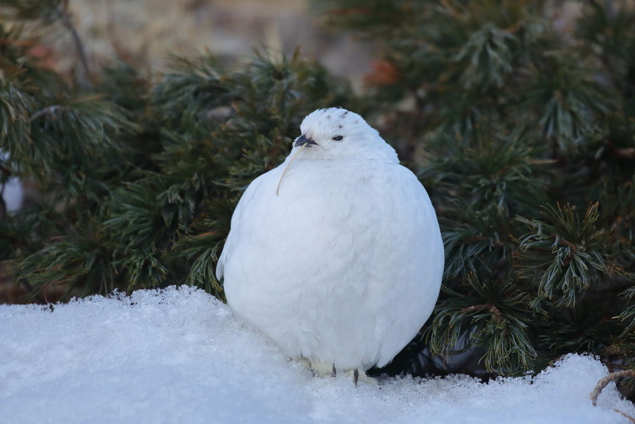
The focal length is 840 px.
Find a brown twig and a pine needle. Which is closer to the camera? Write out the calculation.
Brown twig: at (76, 41), depth ≈ 107.6 cm
Pine needle: at (288, 167), depth ≈ 73.8 cm
Compare the depths: 73.8 < 107.6
Closer to the camera: pine needle
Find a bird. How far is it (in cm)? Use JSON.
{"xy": [336, 250], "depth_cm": 69.9}
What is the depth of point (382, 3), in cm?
119.4
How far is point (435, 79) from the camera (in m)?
1.15
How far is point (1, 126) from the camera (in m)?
0.82
